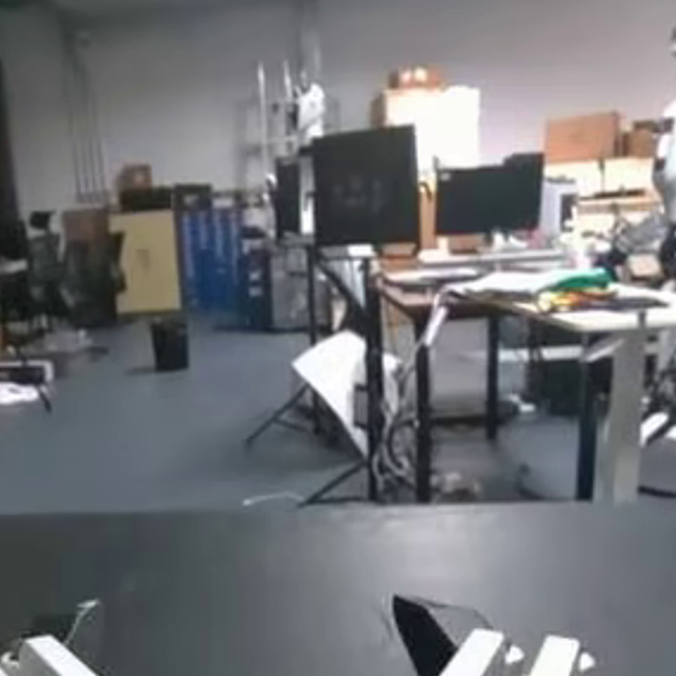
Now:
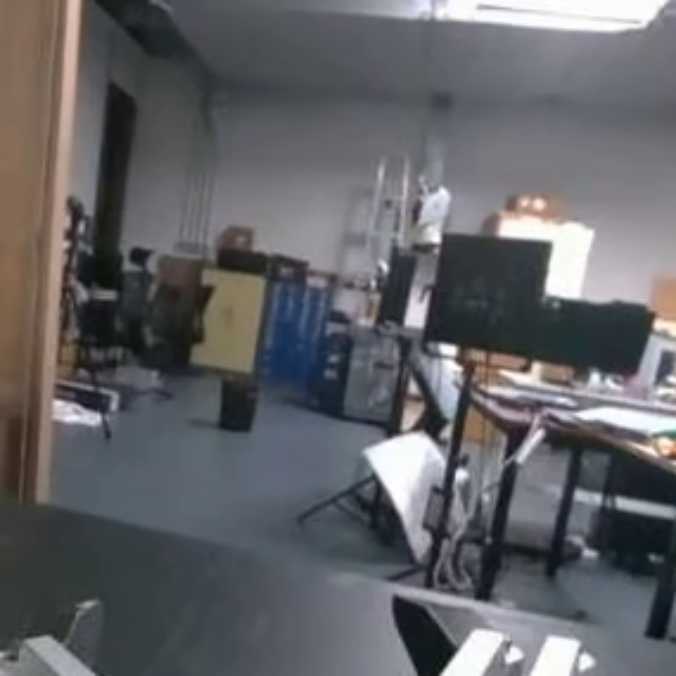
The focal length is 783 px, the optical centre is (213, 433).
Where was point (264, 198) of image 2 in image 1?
[153, 128]
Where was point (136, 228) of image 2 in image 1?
[32, 190]
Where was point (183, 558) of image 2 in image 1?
[62, 537]
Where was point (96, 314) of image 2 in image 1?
[10, 288]
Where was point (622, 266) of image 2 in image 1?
[513, 119]
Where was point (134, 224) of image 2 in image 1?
[29, 186]
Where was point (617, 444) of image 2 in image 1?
[509, 308]
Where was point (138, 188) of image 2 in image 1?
[21, 149]
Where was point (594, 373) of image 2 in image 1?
[497, 234]
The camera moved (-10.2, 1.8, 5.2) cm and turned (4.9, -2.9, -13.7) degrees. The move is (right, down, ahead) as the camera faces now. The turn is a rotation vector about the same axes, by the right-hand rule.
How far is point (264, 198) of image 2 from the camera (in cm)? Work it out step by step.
Match in image 1: (153, 128)
Lens distortion: small
Without the rotation = (153, 128) rotated by (-4.9, 2.9, 13.7) degrees = (257, 202)
Disparity in x = 257 − 264 = -7 px, too small to triangulate
Estimated depth ≈ 764.8 cm
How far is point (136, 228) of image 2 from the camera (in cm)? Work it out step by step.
Match in image 1: (32, 190)
Lens distortion: small
Without the rotation = (32, 190) rotated by (-4.9, 2.9, 13.7) degrees = (129, 233)
Disparity in x = 129 − 136 = -7 px, too small to triangulate
Estimated depth ≈ 782.4 cm
